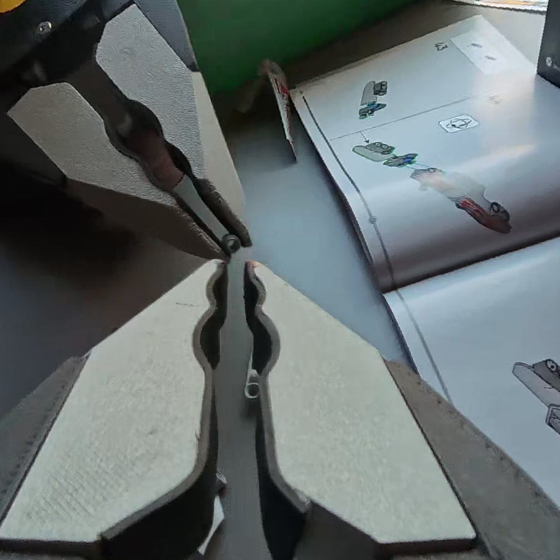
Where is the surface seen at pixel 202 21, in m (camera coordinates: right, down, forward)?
(-0.053, -0.167, 0.331)

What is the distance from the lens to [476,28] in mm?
341

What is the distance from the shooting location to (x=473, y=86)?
300 mm

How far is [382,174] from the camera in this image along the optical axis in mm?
252

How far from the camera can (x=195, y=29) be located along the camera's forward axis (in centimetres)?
33.2

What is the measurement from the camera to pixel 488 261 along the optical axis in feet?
0.734

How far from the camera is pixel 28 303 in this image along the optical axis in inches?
11.50

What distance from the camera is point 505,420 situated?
7.13 inches

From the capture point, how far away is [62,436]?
0.074 meters

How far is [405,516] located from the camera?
0.220 ft

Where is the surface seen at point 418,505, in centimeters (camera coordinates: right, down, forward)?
(1.9, 3.2, 6.9)
